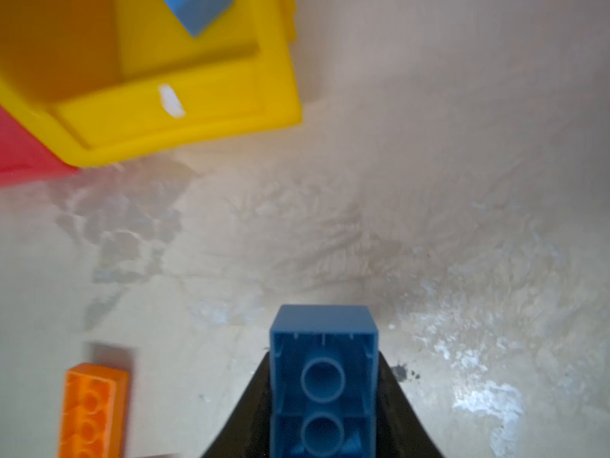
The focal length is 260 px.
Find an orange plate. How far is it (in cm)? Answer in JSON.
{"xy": [94, 406], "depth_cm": 15.1}
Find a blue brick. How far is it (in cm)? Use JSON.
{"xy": [323, 337], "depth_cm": 7.8}
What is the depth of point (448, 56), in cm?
13.7
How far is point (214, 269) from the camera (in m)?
0.152
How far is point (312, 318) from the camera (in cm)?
8.2
